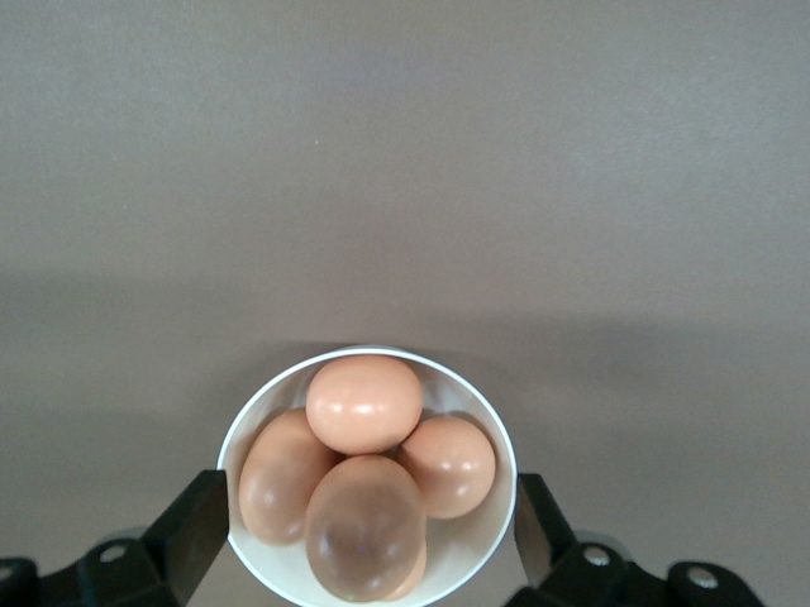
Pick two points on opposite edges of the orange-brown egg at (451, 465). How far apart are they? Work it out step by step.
Actual size ≈ 3.8 cm
Edges: (427, 421), (474, 506)
Apparent size = √((474 − 427)² + (506 − 421)²) = 97 px
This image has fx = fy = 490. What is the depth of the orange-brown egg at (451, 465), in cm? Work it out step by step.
Depth = focal length × actual size ÷ apparent size = 490 × 3.8 ÷ 97 = 19.2 cm
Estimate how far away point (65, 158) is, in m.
0.20
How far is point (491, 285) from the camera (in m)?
0.22
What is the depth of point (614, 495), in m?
0.24
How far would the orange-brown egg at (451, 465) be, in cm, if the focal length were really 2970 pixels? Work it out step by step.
Depth = focal length × actual size ÷ apparent size = 2970 × 3.8 ÷ 97 = 116.4 cm
